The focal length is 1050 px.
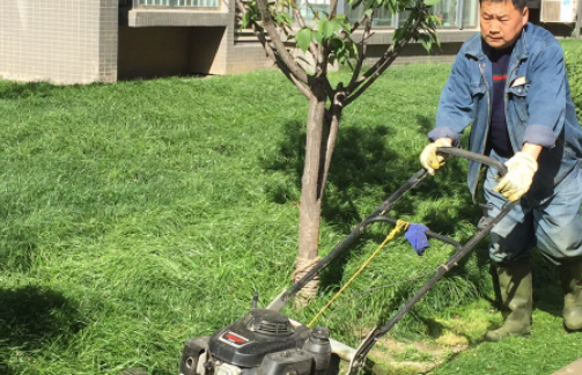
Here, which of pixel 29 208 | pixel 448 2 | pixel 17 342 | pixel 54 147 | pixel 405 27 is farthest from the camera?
pixel 448 2

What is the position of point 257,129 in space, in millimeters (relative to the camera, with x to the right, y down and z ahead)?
(-319, -558, 10100)

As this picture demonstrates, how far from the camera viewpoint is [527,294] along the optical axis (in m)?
6.24

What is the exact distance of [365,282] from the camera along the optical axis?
6.44 meters

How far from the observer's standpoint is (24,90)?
1175cm

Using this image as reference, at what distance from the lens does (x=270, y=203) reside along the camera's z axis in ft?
25.4

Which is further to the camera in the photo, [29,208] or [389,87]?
[389,87]

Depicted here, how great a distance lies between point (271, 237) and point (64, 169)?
2.06 m

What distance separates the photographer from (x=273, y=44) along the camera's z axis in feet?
19.0

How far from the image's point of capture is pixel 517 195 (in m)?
4.88

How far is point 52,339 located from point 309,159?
179 centimetres

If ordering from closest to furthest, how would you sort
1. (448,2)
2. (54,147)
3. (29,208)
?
(29,208) < (54,147) < (448,2)

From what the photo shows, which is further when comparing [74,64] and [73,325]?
[74,64]

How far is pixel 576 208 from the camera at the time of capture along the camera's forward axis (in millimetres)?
6002

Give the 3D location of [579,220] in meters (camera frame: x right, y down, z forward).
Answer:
(1.67, 0.19, 6.04)

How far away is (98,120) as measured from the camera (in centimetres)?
996

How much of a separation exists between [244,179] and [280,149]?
1057 mm

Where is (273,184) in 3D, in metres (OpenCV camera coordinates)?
(-0.13, -0.02, 8.11)

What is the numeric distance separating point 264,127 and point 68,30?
428 cm

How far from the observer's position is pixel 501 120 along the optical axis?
5.76 metres

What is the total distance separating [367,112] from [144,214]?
458 cm

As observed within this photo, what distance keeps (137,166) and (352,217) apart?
190cm

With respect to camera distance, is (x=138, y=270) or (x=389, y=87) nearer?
(x=138, y=270)
